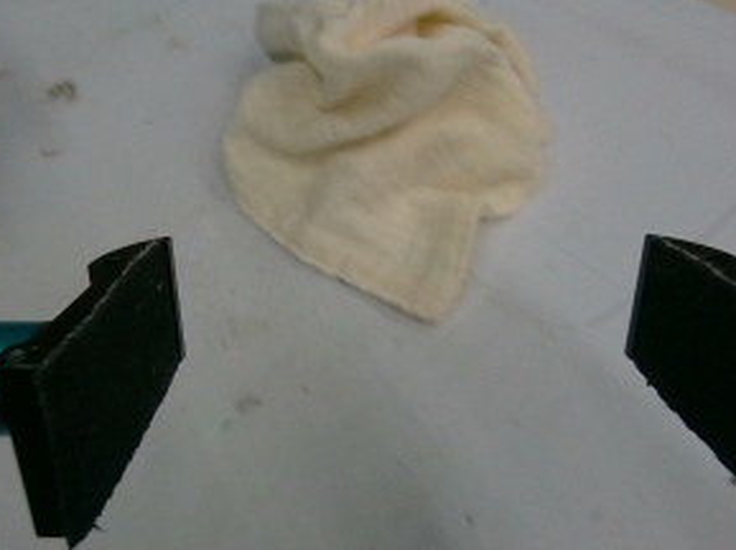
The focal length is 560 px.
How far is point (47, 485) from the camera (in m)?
0.064
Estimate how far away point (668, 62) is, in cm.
29.7
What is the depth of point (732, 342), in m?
0.075
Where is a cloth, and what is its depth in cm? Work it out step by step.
Position in the image: (398, 146)
Endpoints: (291, 250), (465, 2)
Span in the image = sqrt((465 - 291)**2 + (250 - 2)**2) = 303 px
Physical span ~ 12.9 cm
Distance from the camera = focal length * physical span / span in the image = 560 * 12.9 / 303 = 23.8 cm
